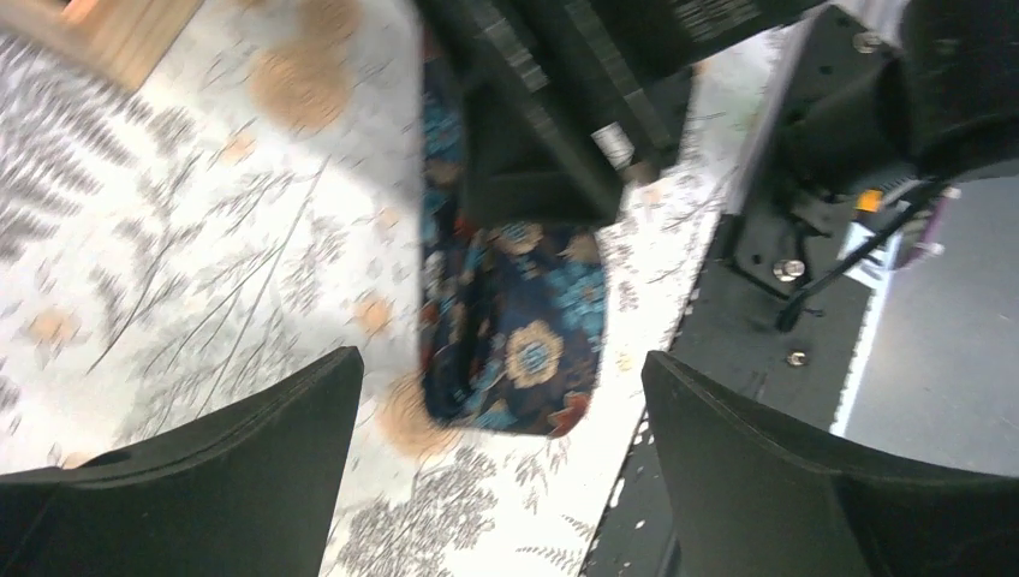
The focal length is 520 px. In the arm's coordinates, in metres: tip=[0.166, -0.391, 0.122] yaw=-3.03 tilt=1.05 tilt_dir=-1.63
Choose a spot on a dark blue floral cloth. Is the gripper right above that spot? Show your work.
Dark blue floral cloth: at (514, 277)
Where the gripper would land: (448, 363)
Gap right in the picture: about 0.019 m
Gap up in the picture: about 0.033 m
Picture right, in the arm's axes = (cos(yaw), sin(yaw)) = (cos(-3.03), sin(-3.03)) = (-0.994, -0.111)
Picture up, in the arm's axes = (-sin(yaw), cos(yaw)) = (0.111, -0.994)
Move = gap right * picture right + gap up * picture up = 0.019 * (-0.994, -0.111) + 0.033 * (0.111, -0.994) = (-0.015, -0.035) m
Goal = tip + move = (0.166, -0.391) + (-0.015, -0.035) = (0.151, -0.426) m
Distance to move = sqrt((-0.015)^2 + (-0.035)^2) = 0.038 m
Lined up (within 0.02 m)? 0.038 >= 0.02, so no
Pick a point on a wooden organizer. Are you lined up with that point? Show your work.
Wooden organizer: at (114, 35)
Where the gripper would land: (448, 363)
Gap right in the picture: about -0.140 m
Gap up in the picture: about 0.126 m
Picture right, in the arm's axes = (cos(yaw), sin(yaw)) = (cos(-3.03), sin(-3.03)) = (-0.994, -0.111)
Picture up, in the arm's axes = (-sin(yaw), cos(yaw)) = (0.111, -0.994)
Move = gap right * picture right + gap up * picture up = -0.140 * (-0.994, -0.111) + 0.126 * (0.111, -0.994) = (0.153, -0.110) m
Goal = tip + move = (0.166, -0.391) + (0.153, -0.110) = (0.319, -0.501) m
Distance to move = sqrt(0.153^2 + (-0.110)^2) = 0.188 m
Lined up (within 0.02 m)? 0.188 >= 0.02, so no
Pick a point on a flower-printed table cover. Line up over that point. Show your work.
Flower-printed table cover: at (210, 198)
Where the gripper would land: (448, 363)
Gap right in the picture: about -0.109 m
Gap up in the picture: about 0.074 m
Picture right, in the arm's axes = (cos(yaw), sin(yaw)) = (cos(-3.03), sin(-3.03)) = (-0.994, -0.111)
Picture up, in the arm's axes = (-sin(yaw), cos(yaw)) = (0.111, -0.994)
Move = gap right * picture right + gap up * picture up = -0.109 * (-0.994, -0.111) + 0.074 * (0.111, -0.994) = (0.117, -0.061) m
Goal = tip + move = (0.166, -0.391) + (0.117, -0.061) = (0.283, -0.452) m
Distance to move = sqrt(0.117^2 + (-0.061)^2) = 0.132 m
Lined up to begin with (within 0.02 m)? 0.132 >= 0.02, so no
